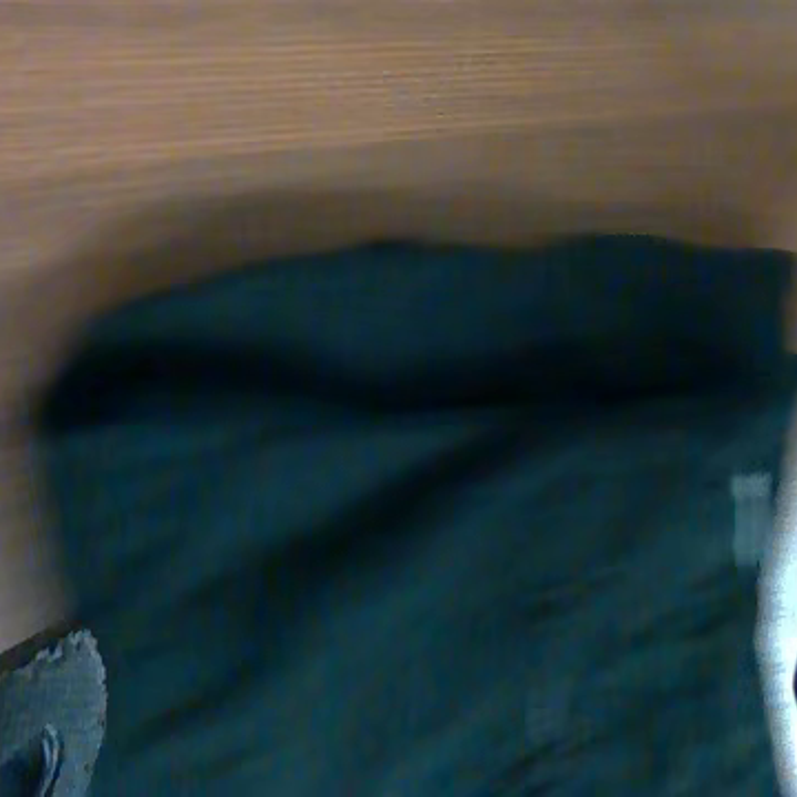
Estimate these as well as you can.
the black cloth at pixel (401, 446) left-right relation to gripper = left
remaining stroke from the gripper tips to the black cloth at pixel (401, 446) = 0.134 metres
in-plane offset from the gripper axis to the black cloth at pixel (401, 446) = left: 0.018 metres, down: 0.045 metres
